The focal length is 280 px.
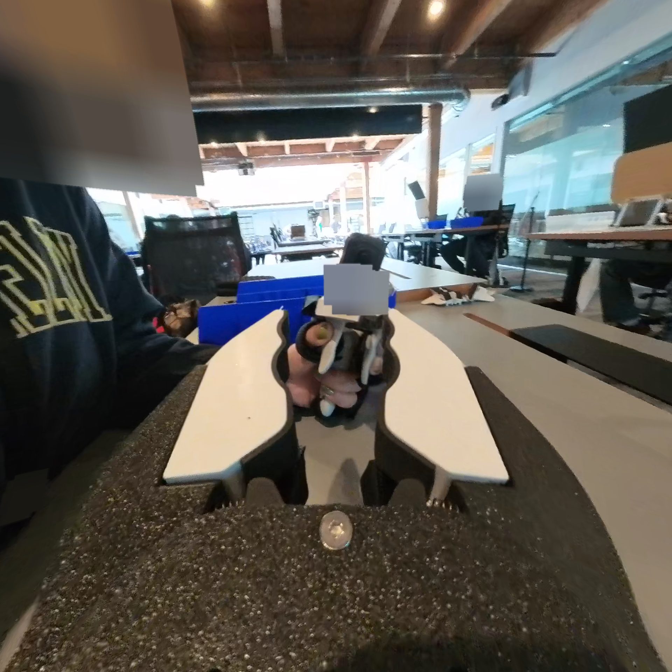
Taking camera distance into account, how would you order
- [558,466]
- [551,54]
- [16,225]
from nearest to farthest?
[558,466]
[16,225]
[551,54]

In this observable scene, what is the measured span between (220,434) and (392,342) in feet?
0.206

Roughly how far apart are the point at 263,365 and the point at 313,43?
17.565 ft

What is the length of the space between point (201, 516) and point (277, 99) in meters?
5.115

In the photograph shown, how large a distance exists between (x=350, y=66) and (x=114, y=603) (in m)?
5.483

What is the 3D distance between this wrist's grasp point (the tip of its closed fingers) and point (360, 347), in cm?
11.1

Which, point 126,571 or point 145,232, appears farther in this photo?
point 145,232

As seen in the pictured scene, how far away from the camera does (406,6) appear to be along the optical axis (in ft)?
11.037

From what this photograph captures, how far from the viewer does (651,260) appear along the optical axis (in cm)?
131.1

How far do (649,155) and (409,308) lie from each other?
5.480ft

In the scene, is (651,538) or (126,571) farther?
(651,538)

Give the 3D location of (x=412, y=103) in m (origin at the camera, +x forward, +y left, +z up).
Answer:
(4.207, -1.136, 3.476)

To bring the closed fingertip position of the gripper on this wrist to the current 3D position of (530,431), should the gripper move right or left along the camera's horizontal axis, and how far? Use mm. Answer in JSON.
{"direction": "right", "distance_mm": 48}

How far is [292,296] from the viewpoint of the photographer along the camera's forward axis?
58.9 cm

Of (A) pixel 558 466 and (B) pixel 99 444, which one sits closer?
(A) pixel 558 466

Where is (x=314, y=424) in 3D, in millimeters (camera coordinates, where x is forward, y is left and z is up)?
(292, 23, -91)

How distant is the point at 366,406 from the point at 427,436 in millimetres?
249

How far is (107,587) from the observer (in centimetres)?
4.5

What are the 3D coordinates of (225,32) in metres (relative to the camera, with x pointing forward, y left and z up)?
(3.361, 1.317, 3.624)

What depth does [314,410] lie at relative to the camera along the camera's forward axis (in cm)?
30.0

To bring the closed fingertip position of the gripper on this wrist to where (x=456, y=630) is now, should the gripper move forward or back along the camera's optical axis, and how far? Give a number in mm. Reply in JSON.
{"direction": "back", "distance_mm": 104}

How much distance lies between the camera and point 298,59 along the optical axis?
3.703m

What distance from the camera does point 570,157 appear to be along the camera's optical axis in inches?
156.85

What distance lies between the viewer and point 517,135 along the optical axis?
4.709 metres

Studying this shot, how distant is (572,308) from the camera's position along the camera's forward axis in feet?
6.893

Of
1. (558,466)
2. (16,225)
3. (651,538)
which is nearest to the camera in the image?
(558,466)

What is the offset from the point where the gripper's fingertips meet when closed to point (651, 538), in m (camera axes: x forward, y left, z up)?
(0.024, -0.186, -0.130)
